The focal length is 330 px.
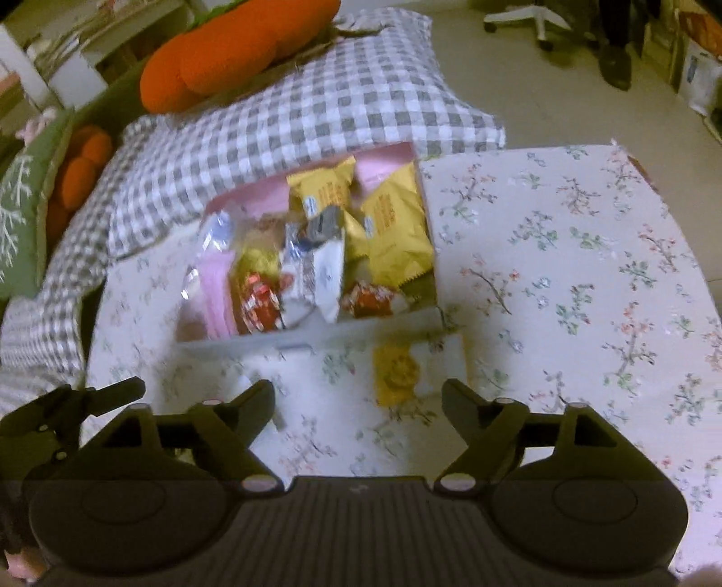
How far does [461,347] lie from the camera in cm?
24.5

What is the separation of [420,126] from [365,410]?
300 mm

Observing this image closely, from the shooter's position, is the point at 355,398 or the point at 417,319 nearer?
the point at 417,319

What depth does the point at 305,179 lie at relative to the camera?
0.311 meters

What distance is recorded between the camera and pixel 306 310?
10.42 inches

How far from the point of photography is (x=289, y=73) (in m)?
0.413

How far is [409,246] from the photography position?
24.6 cm

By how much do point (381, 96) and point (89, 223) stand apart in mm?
535

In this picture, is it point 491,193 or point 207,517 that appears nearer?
point 207,517

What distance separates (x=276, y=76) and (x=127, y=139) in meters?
0.448

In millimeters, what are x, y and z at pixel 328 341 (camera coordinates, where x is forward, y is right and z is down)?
(268, -23, 28)

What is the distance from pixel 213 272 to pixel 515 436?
266 mm

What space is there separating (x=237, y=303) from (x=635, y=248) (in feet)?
1.251

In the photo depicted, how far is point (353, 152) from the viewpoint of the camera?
1.074ft

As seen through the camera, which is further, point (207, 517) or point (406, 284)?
point (406, 284)

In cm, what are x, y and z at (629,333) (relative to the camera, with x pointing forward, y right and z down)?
(21.3, 22.9, 2.2)

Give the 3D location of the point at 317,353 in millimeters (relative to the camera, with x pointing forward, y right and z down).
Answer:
(288, -35, 41)

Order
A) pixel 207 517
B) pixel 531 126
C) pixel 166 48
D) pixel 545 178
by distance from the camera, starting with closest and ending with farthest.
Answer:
pixel 207 517 → pixel 545 178 → pixel 166 48 → pixel 531 126

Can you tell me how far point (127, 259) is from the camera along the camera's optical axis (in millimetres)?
440

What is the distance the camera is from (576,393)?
21.0cm

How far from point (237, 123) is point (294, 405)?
363mm

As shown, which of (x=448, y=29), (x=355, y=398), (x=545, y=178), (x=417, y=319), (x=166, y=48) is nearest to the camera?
(x=417, y=319)

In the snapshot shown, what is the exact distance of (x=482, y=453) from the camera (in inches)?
2.57
